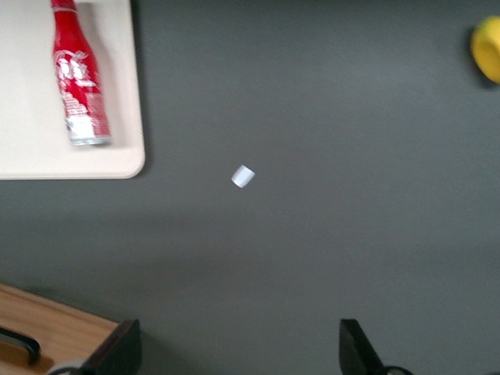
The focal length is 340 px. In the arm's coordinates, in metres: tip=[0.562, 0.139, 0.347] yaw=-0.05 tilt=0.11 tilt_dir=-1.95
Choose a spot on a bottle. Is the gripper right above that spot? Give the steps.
Bottle: at (76, 72)
Where the gripper would land: (260, 189)
Offset right in the picture ≈ -0.230 m
Offset up in the picture ≈ 0.163 m
Picture right, in the arm's axes = (cos(yaw), sin(yaw)) = (cos(-0.05), sin(-0.05)) = (0.999, -0.050)
Picture up, in the arm's axes = (-sin(yaw), cos(yaw)) = (0.050, 0.999)
Move = offset right * picture right + offset up * picture up = -0.230 * (0.999, -0.050) + 0.163 * (0.050, 0.999) = (-0.222, 0.174) m
New position = tip + move = (0.562, 0.139) + (-0.222, 0.174) = (0.340, 0.313) m
Distance to move = sqrt((-0.222)^2 + 0.174^2) = 0.282 m
Lined up (within 0.02 m)? 0.282 >= 0.02, so no
